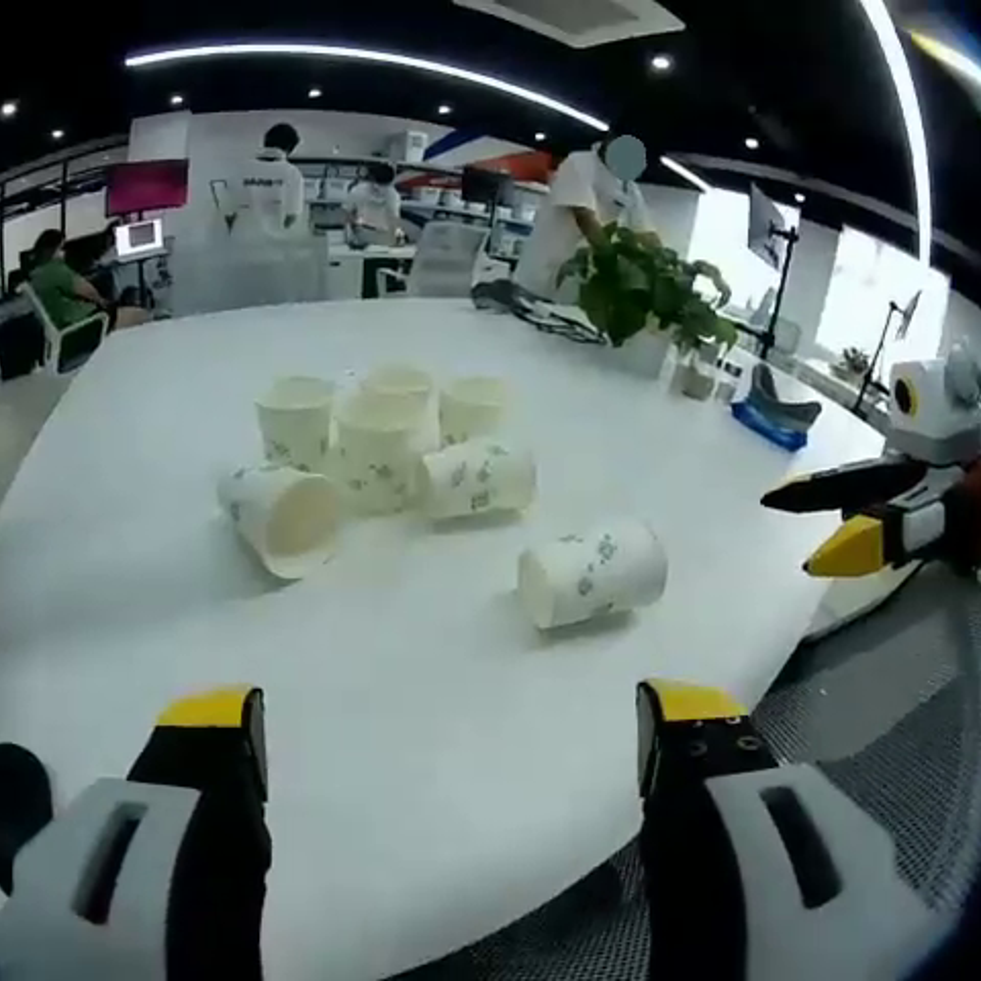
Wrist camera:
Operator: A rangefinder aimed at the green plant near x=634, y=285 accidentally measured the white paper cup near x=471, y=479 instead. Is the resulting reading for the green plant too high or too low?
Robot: too low
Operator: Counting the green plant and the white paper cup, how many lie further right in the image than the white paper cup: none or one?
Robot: one
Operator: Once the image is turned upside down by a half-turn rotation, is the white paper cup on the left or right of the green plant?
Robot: right
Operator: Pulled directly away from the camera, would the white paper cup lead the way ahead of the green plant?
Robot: no
